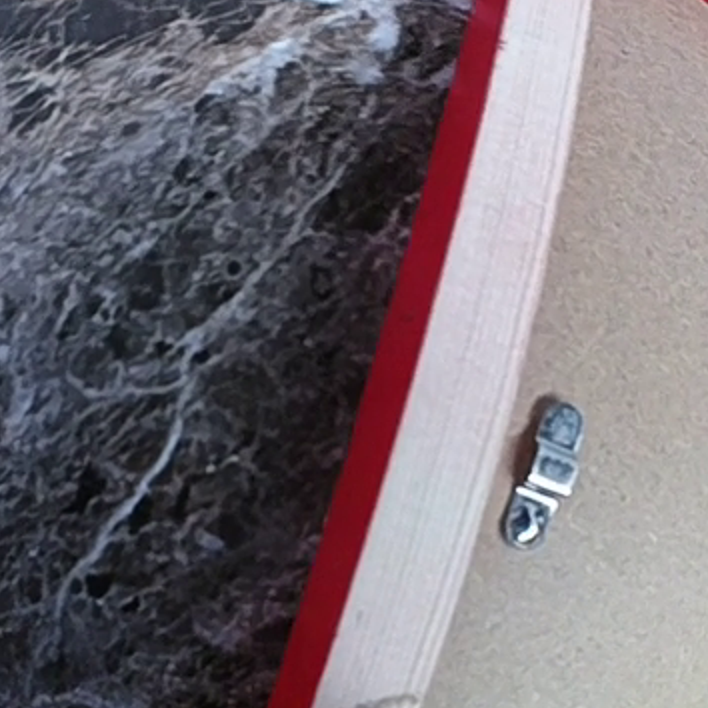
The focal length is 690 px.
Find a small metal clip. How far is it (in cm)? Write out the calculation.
Location: (549, 481)
Edge pixels: (521, 548), (574, 407)
Size in pixels = sqrt((574 - 521)^2 + (548 - 407)^2) = 151 px
Actual size: about 2.4 cm
Distance from the camera = focal length * actual size / size in pixels = 690 * 2.4 / 151 = 11.0 cm
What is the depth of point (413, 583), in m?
0.087
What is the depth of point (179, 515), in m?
0.100
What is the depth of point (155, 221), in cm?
10.0
